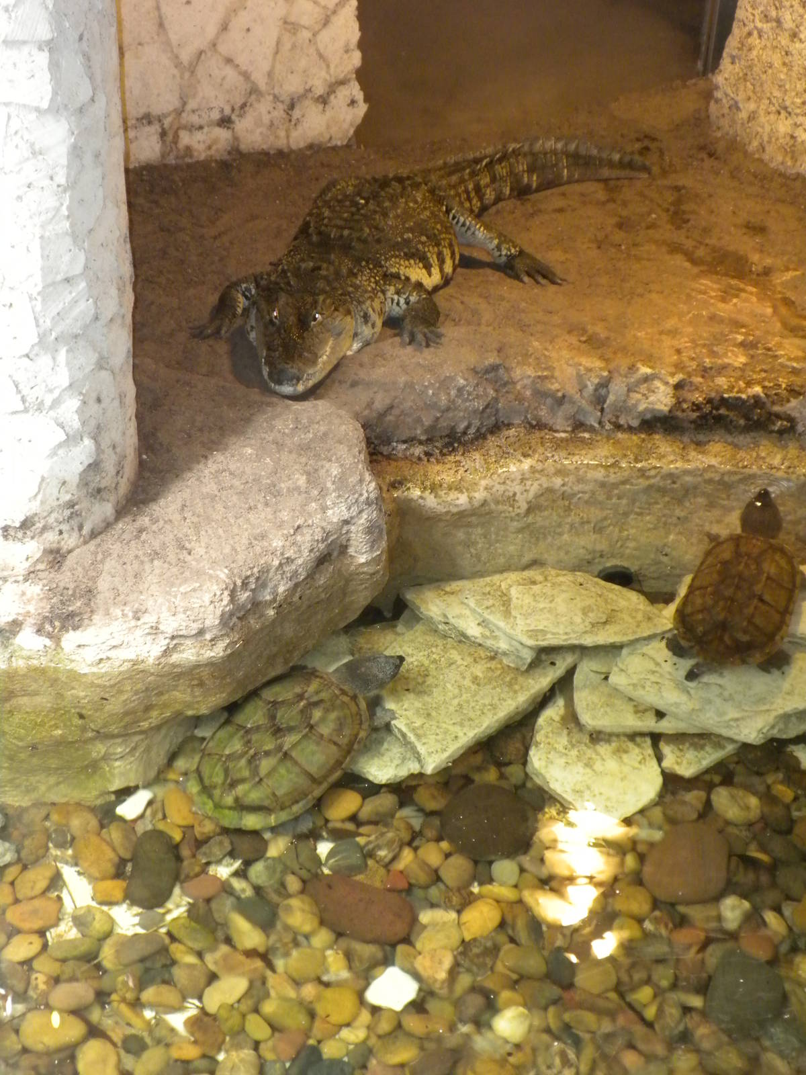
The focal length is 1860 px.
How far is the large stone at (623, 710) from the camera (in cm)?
229.0
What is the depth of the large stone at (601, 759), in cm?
225.0
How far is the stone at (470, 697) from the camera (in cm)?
228.4
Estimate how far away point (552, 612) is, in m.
2.311
